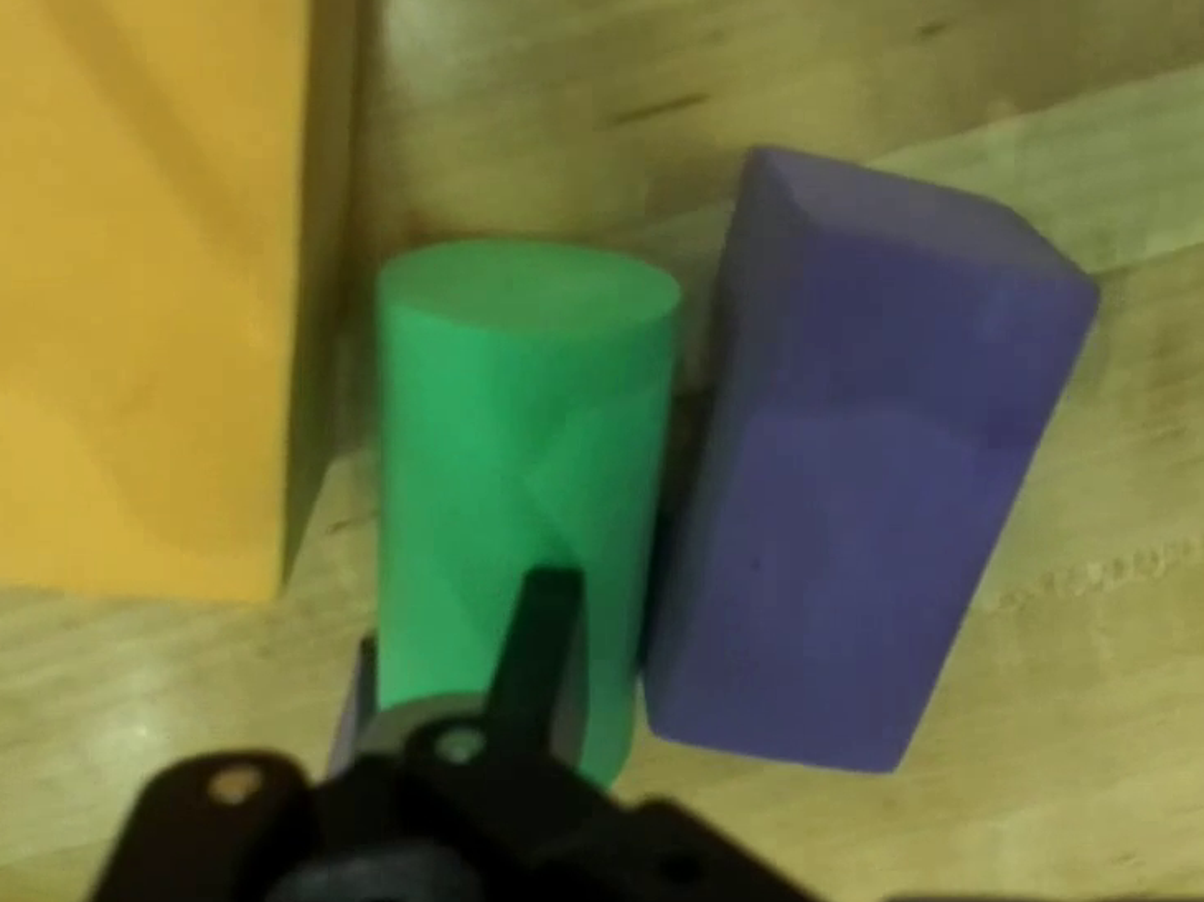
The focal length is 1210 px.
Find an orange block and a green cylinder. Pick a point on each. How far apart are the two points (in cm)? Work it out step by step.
Orange block: at (112, 258), depth ≈ 12.6 cm
Green cylinder: at (517, 439), depth ≈ 14.0 cm
Gap in the image plane ≈ 4.4 cm
Depth gap = 14.0 - 12.6 = 1.4 cm
Distance = √(gap in the image plane² + depth gap²) = √(4.4² + 1.4²) = 4.6 cm
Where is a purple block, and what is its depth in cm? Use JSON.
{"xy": [863, 474], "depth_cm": 14.2}
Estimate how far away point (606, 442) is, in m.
0.14
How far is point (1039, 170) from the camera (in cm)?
17.2
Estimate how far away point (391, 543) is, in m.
0.15
